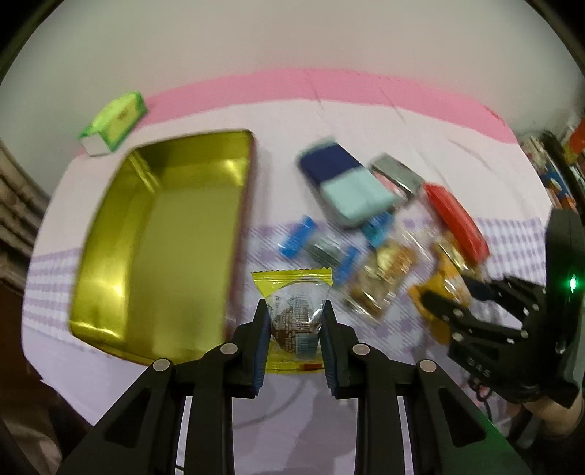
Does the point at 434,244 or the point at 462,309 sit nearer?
the point at 462,309

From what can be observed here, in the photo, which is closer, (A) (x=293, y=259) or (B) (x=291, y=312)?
(B) (x=291, y=312)

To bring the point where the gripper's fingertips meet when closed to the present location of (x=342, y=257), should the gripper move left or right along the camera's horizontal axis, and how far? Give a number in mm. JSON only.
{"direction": "right", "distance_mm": 44}

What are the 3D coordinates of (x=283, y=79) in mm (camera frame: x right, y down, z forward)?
(-22, -340, 364)

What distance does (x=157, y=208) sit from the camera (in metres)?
0.234

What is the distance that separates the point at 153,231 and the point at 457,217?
13.60 inches

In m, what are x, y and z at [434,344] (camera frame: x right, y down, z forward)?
(0.139, 0.096, 0.176)

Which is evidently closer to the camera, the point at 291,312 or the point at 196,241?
the point at 291,312

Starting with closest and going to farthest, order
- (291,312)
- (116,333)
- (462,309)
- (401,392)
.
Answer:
1. (401,392)
2. (291,312)
3. (462,309)
4. (116,333)

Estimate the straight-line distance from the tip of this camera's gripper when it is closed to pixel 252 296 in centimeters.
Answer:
7.9

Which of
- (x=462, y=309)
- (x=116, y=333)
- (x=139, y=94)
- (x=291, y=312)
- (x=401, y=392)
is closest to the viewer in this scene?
(x=401, y=392)

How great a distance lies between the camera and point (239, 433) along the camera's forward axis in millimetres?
144

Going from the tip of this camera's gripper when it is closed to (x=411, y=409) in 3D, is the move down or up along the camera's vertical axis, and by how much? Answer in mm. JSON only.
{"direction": "down", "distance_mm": 23}

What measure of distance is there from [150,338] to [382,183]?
0.945 feet

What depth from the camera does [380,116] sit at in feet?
1.034

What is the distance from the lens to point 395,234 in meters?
0.223

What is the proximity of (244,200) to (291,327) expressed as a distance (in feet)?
0.389

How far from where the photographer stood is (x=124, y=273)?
20.1cm

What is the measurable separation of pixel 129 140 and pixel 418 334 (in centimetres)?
52.9

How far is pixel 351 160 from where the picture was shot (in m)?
0.226

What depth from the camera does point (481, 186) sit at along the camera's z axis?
0.260 meters

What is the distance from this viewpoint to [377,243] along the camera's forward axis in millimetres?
209

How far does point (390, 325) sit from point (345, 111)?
0.324 meters

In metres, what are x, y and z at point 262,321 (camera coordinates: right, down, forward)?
(-0.014, 0.034, 0.098)

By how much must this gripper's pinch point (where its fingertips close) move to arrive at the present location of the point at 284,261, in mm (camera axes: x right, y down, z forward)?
(-9, -22, 81)

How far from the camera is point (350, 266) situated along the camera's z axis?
198mm

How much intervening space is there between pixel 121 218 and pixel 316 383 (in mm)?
279
